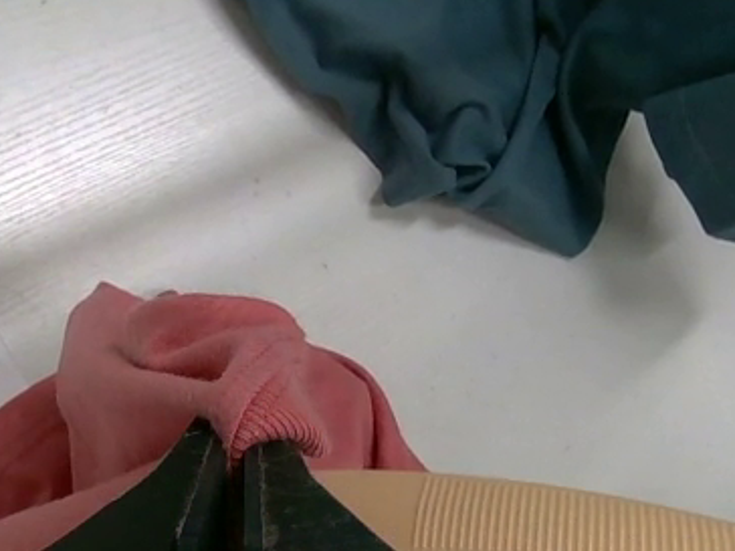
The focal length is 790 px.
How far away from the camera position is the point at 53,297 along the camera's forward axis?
1.186 ft

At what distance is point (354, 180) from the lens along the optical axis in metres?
0.461

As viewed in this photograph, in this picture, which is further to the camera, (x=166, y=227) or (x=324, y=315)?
(x=324, y=315)

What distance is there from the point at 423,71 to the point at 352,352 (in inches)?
6.21

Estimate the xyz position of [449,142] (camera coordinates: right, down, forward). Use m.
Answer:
(0.044, -0.073, 0.451)

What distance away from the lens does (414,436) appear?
44.7cm

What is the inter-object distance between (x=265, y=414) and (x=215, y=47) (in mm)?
345

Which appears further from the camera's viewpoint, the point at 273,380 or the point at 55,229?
the point at 55,229

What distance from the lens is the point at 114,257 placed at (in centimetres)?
38.1

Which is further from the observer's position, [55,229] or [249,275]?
[249,275]

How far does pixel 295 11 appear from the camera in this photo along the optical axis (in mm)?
449

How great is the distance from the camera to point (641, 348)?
54.8 cm

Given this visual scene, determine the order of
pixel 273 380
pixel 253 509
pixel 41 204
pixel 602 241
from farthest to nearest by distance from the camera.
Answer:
1. pixel 602 241
2. pixel 41 204
3. pixel 273 380
4. pixel 253 509

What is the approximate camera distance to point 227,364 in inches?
5.76

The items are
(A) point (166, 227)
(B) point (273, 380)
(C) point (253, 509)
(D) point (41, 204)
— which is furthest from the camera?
(A) point (166, 227)

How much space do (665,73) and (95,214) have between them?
12.81 inches

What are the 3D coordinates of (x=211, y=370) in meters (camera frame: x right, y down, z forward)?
(-0.031, 0.018, 0.151)

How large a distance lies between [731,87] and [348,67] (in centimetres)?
20.1

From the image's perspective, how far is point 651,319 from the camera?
558mm

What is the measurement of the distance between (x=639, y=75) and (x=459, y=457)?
244mm

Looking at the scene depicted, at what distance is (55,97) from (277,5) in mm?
134

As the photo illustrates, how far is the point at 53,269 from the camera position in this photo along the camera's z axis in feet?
1.195

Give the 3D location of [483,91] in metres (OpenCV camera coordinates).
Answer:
(0.063, -0.102, 0.461)
